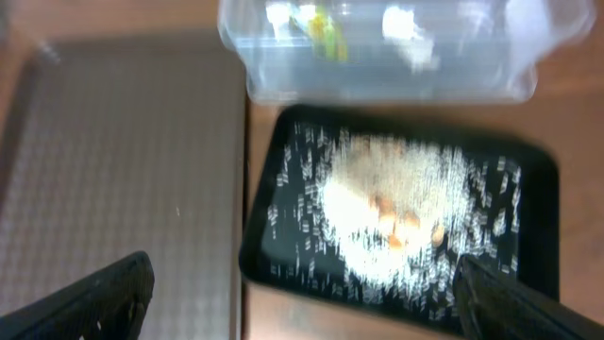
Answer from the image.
Getting the TCP in line with the snack wrapper takes 25 millimeters to the right and 78 millimeters up.
Of the serving tray located at [123, 161] and the black tray located at [274, 227], the manipulator's fingertips sit nearer to the black tray.
